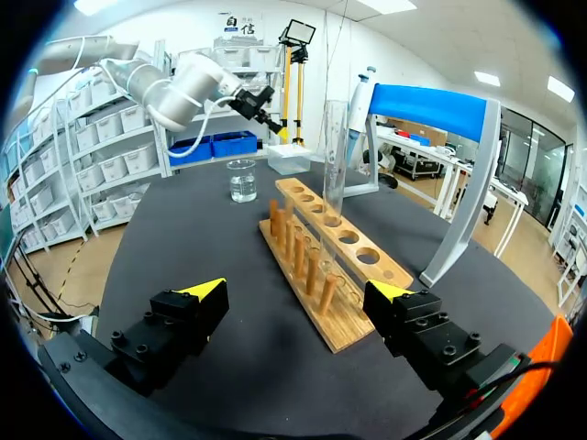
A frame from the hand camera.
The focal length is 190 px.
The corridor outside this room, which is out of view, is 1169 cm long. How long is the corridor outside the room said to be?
1169 cm
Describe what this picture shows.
A gripper faces a dark table holding a wooden rack, a clear beaker and a blue and grey stand, with a white robot arm and shelves of bins behind.
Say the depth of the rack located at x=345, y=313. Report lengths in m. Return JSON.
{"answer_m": 0.18}
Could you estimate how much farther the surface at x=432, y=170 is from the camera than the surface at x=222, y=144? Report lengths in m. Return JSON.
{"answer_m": 1.33}
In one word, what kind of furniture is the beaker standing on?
Table
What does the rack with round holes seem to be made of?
Light brown wood
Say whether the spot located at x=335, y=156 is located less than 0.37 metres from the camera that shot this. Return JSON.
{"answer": true}
